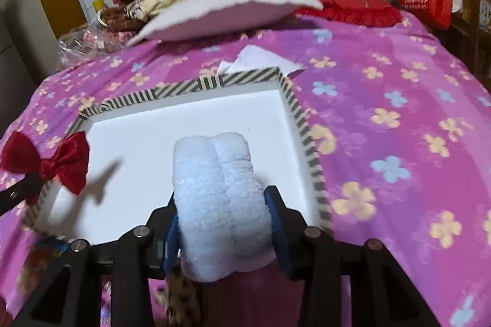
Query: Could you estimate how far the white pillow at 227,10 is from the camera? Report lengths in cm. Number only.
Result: 39
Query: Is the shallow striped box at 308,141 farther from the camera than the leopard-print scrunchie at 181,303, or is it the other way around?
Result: shallow striped box
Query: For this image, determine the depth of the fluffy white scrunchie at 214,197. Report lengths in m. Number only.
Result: 0.09
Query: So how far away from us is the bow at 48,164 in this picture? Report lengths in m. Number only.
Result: 0.16
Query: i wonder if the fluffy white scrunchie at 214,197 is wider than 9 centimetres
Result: No
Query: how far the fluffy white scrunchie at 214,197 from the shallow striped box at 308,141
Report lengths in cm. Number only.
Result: 12
